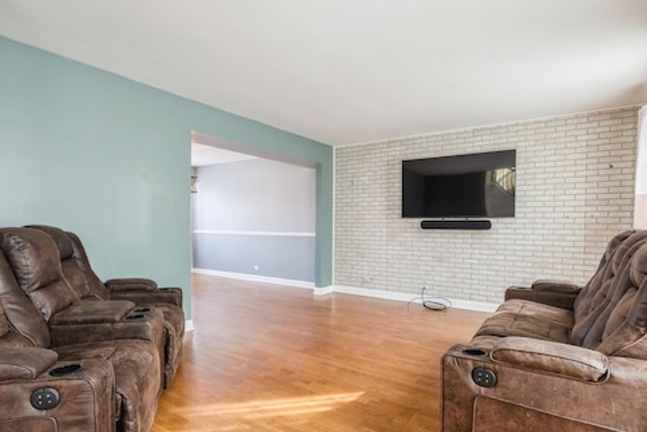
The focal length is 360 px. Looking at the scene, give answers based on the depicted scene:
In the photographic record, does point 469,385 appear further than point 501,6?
No

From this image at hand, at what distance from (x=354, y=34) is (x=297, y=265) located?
15.3 feet

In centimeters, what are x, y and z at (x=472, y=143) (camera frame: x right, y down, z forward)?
(197, -94, 492)

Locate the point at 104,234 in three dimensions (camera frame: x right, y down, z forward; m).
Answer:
(-1.89, 0.17, 3.04)

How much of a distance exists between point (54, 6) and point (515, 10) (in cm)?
269

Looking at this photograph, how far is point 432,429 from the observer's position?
1.95 m

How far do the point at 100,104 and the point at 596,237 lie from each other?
5244mm

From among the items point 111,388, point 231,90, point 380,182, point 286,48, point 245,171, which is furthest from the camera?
point 245,171

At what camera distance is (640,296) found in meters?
1.40

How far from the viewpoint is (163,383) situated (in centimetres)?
228

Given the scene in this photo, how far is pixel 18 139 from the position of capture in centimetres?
253

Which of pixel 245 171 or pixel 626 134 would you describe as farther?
pixel 245 171

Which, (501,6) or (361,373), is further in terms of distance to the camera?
(361,373)

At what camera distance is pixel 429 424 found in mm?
2003

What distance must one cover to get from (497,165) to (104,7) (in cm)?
434

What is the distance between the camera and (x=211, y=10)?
217 centimetres

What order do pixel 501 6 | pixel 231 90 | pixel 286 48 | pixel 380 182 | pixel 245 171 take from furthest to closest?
pixel 245 171, pixel 380 182, pixel 231 90, pixel 286 48, pixel 501 6

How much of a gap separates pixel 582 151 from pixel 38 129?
17.5 feet

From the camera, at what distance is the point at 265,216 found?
6.99 metres

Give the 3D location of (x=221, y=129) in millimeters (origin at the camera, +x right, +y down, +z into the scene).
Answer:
(-1144, -949, 4028)

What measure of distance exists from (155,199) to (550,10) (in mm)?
3348

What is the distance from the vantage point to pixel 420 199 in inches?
205

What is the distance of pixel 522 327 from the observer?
7.13ft
